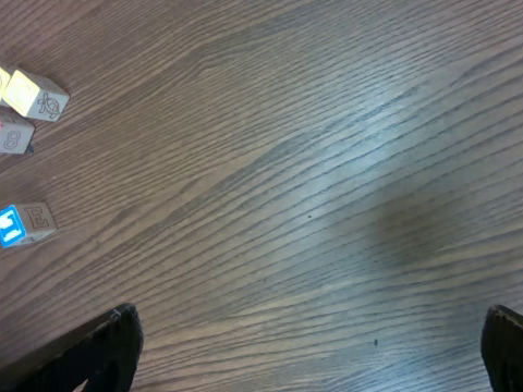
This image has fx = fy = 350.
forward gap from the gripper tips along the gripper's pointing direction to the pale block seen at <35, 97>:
232 mm
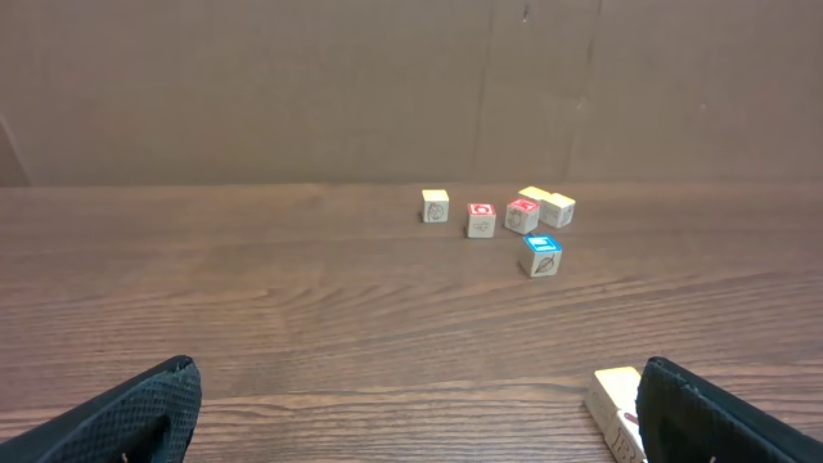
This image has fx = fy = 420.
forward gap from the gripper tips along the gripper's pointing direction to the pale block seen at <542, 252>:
286 mm
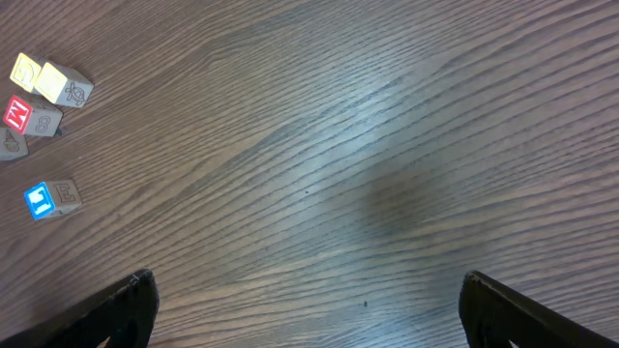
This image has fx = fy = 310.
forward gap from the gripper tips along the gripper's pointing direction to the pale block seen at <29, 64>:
246 mm
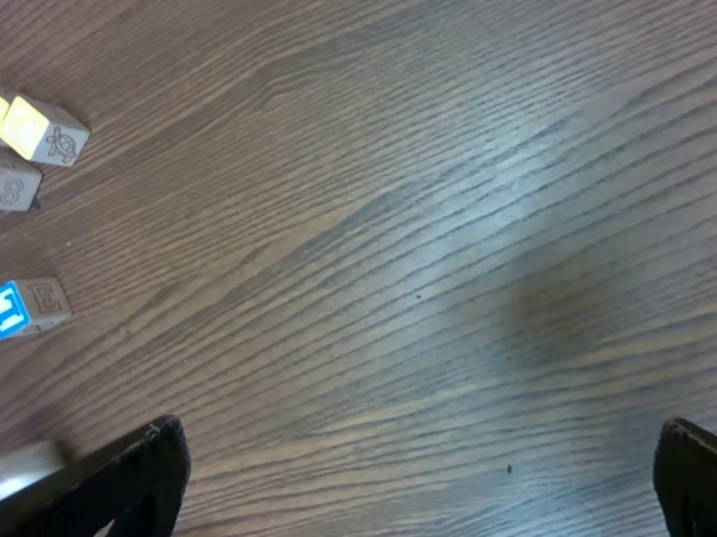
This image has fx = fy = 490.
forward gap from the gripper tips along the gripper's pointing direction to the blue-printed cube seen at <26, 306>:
195 mm
